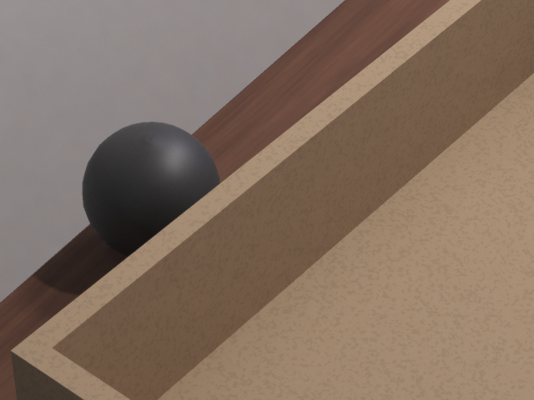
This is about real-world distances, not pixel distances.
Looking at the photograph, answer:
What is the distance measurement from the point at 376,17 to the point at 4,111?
1.357 feet

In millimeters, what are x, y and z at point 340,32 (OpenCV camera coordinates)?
(34, -79, 938)

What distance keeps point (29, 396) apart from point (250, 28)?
2.797 feet

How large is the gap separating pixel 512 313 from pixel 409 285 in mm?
44

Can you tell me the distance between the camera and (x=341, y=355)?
784mm

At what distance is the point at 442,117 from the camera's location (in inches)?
33.68

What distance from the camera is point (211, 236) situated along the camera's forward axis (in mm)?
743

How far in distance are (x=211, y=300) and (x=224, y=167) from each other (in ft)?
0.38

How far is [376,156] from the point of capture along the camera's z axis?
0.82 metres

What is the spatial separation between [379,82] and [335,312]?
0.310 feet

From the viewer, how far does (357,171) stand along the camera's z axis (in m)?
0.81

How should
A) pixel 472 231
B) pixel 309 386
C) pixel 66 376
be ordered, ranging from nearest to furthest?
pixel 66 376 < pixel 309 386 < pixel 472 231

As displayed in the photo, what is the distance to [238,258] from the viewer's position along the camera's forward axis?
2.518 ft

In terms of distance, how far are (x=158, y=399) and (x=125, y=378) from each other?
0.101 feet

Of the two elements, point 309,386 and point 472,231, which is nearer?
point 309,386

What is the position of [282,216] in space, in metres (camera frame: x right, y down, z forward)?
(0.006, 0.006, 0.780)

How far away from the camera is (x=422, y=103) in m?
0.83

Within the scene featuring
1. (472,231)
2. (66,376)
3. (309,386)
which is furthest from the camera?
(472,231)

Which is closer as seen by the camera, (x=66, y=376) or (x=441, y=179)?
(x=66, y=376)

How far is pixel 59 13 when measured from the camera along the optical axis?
1299 millimetres

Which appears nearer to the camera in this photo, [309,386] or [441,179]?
[309,386]

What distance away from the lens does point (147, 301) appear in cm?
72.7

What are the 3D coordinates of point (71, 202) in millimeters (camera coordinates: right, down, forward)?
(-139, 1, 1410)
